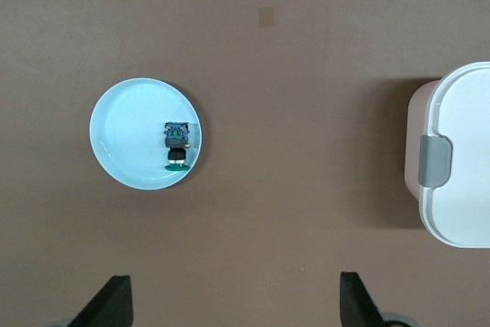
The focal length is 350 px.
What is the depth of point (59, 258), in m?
0.640
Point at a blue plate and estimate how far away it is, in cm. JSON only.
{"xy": [131, 114], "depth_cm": 58.7}
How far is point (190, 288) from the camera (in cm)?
64.4
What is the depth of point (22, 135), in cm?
60.0
